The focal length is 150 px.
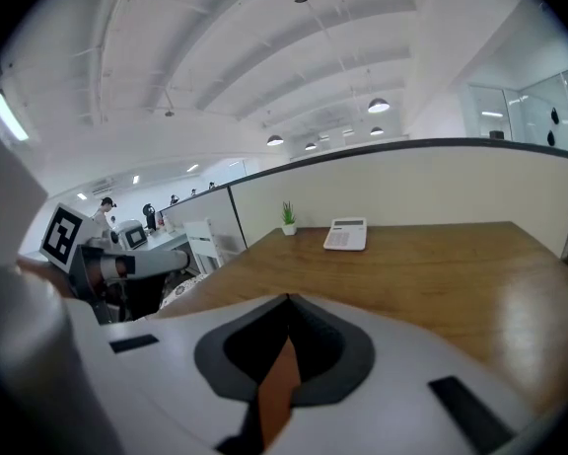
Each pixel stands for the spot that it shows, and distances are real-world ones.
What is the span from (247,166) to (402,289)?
5.987m

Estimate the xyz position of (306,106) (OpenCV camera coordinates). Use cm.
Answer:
(69.8, -399.1, 400.6)

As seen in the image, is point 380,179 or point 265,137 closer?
point 380,179

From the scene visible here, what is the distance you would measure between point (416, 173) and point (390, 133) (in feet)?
19.935

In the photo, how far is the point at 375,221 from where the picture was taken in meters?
0.477

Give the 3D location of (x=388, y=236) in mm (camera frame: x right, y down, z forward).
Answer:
(319, 30, 400)

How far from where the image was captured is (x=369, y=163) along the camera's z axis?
420 mm

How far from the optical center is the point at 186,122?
3.126 meters

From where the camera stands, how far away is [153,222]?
1920 millimetres

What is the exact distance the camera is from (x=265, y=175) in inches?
25.81

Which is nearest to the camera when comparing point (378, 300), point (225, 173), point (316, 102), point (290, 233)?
point (378, 300)

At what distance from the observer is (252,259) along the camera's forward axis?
1.590 ft

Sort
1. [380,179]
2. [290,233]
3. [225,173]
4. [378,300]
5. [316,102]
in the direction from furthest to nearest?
[225,173], [316,102], [290,233], [380,179], [378,300]

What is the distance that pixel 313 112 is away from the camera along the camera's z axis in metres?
4.220

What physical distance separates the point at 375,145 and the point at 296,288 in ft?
1.598

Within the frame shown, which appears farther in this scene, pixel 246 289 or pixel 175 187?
pixel 175 187

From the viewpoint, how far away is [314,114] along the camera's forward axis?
444.6 centimetres

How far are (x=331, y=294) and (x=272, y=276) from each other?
0.516 ft

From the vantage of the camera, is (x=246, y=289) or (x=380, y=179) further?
(x=380, y=179)

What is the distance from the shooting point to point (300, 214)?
634mm

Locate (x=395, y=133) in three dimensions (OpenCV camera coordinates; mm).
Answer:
(4049, -3379, 4002)

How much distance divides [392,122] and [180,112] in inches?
268.46

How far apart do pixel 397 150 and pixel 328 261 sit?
40.4 centimetres
